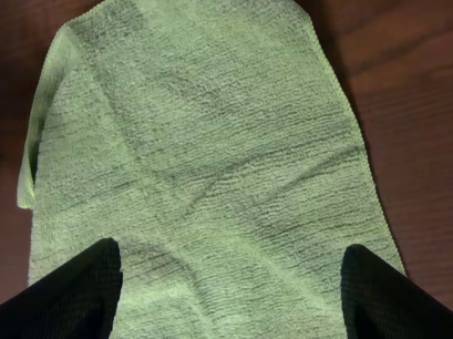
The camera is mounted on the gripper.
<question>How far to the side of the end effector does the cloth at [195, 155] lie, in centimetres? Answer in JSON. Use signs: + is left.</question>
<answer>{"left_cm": 2.5}</answer>
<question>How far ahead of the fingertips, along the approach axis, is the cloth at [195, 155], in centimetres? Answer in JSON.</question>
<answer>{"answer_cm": 14.6}</answer>
